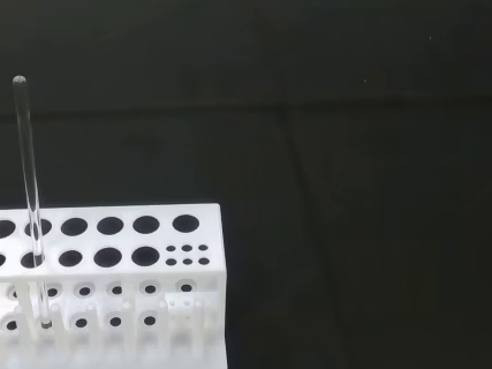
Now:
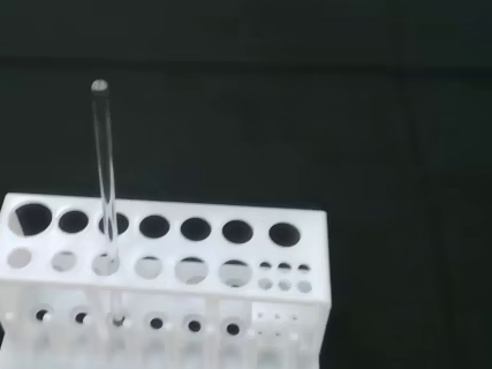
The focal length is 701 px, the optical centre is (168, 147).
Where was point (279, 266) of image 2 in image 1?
[182, 248]
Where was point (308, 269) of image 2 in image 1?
[206, 247]
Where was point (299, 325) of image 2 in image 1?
[204, 303]
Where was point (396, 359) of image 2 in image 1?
[292, 331]
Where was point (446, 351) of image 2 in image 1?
[333, 320]
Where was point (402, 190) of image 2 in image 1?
[290, 199]
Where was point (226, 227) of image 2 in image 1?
[136, 222]
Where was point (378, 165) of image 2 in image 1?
[269, 181]
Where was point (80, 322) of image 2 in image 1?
[11, 329]
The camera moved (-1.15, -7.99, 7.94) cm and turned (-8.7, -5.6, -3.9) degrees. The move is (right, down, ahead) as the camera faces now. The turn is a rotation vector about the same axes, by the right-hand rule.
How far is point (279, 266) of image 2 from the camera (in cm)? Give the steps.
Match in image 1: (182, 248)
Lens distortion: small
Without the rotation = (182, 248) rotated by (8.7, 5.6, 3.9) degrees = (247, 144)
Shift in y = 144 − 266 = -122 px
Pixels from centre = 144 − 147 = -3 px
Depth = (focal length × move down − pixels from centre × move ahead) ÷ shift = (701 × (-7.99) − (-3) × 7.94) ÷ (-122) = (-5600.99 − (-23.82)) ÷ (-122) = -5577.17 ÷ (-122) = 45.7 cm
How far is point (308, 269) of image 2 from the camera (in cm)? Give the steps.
Match in image 1: (206, 247)
Lens distortion: small
Without the rotation = (206, 247) rotated by (8.7, 5.6, 3.9) degrees = (271, 145)
Shift in y = 145 − 269 = -124 px
Pixels from centre = 145 − 147 = -2 px
Depth = (focal length × move down − pixels from centre × move ahead) ÷ shift = (701 × (-7.99) − (-2) × 7.94) ÷ (-124) = (-5600.99 − (-15.88)) ÷ (-124) = -5585.11 ÷ (-124) = 45.0 cm
